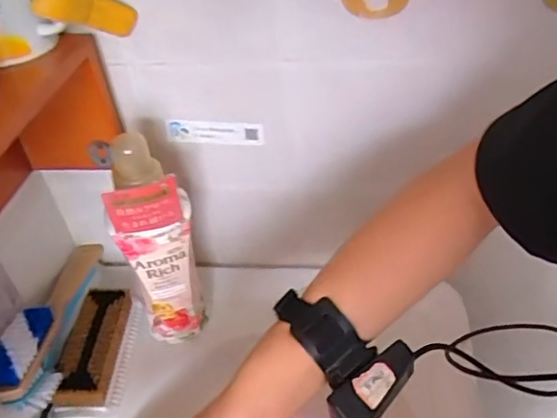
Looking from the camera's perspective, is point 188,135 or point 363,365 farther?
point 188,135

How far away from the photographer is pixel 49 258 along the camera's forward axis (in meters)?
0.667

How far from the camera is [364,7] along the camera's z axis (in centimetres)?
49.6

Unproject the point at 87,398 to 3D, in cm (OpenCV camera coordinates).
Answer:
(-18.8, 18.7, 58.3)

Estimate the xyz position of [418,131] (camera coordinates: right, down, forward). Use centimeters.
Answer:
(14.0, -7.8, 56.8)

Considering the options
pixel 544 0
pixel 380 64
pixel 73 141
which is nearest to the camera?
pixel 544 0

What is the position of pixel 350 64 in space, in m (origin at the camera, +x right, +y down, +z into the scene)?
(0.068, -0.135, 0.535)

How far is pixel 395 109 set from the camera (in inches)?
21.89

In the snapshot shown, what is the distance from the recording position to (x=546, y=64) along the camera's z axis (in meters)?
0.506

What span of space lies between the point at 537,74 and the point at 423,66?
103 mm

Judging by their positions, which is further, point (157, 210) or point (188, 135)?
point (188, 135)

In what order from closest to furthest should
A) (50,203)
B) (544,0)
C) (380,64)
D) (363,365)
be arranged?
1. (363,365)
2. (544,0)
3. (380,64)
4. (50,203)

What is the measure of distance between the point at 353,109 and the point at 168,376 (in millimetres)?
352

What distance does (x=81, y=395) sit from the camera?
22.90 inches

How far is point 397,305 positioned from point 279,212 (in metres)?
0.260

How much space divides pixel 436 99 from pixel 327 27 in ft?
0.411

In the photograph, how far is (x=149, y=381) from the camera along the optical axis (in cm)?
63.5

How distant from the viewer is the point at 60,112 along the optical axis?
1.878 feet

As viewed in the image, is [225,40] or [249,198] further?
[249,198]

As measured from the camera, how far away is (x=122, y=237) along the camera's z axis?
1.819 feet

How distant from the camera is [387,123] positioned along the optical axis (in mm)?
566

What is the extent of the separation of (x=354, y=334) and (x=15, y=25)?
1.199ft
